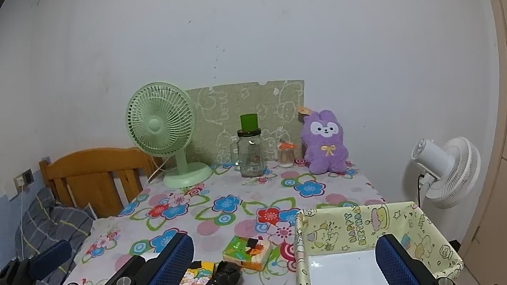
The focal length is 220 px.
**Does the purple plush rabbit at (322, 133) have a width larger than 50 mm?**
Yes

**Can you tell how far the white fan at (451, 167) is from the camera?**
About 63 cm

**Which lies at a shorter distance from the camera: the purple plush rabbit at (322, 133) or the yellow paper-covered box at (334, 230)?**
The yellow paper-covered box

